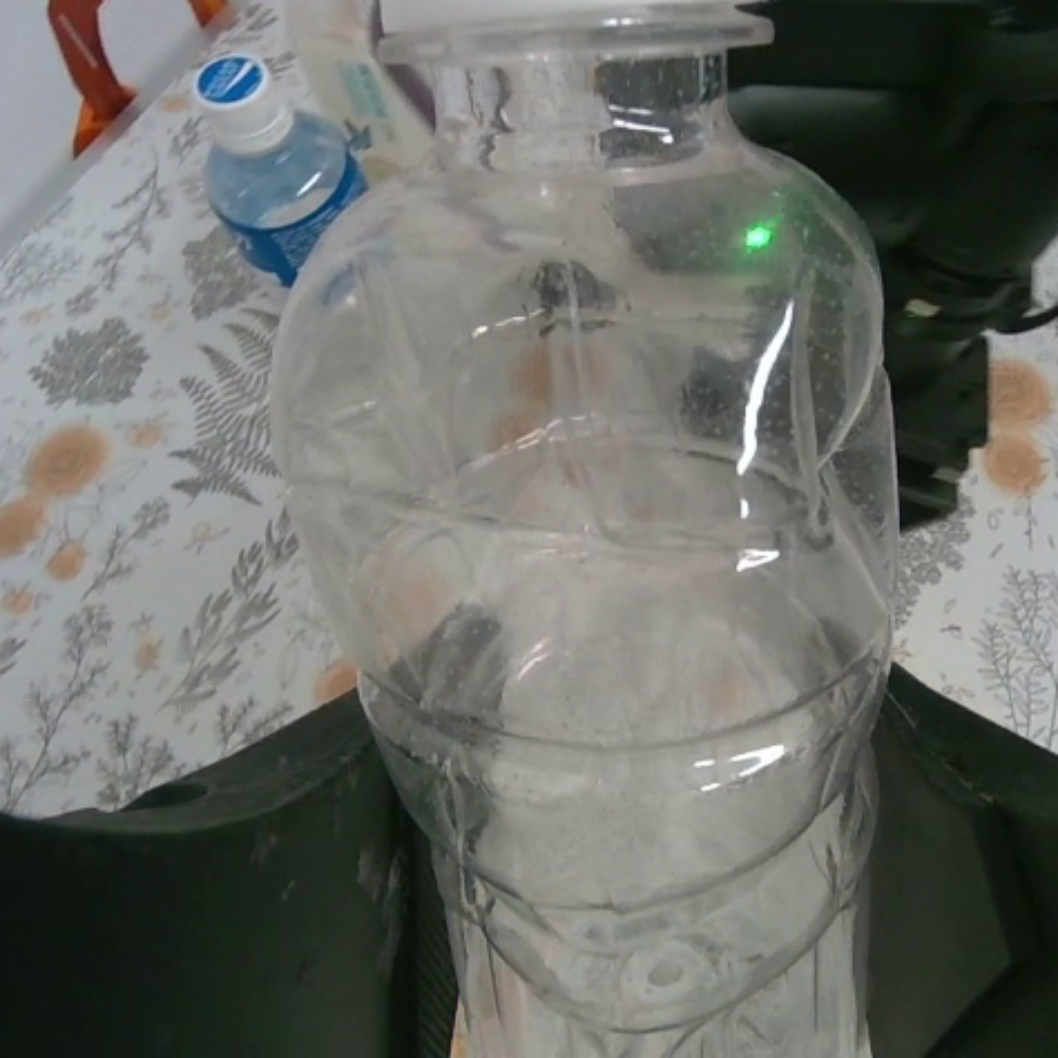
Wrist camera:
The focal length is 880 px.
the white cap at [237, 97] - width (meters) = 0.029
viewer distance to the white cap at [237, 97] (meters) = 0.325
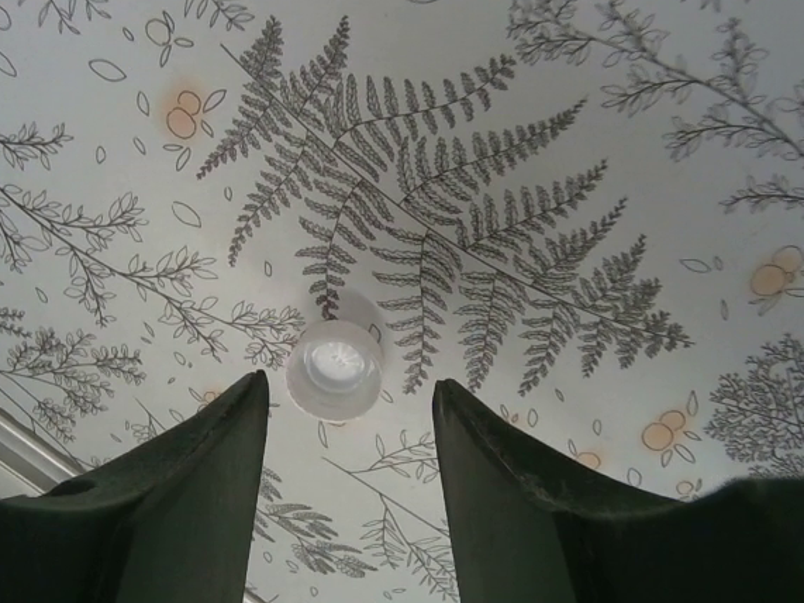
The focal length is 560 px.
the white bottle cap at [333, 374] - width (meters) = 0.031
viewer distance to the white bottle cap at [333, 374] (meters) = 0.180
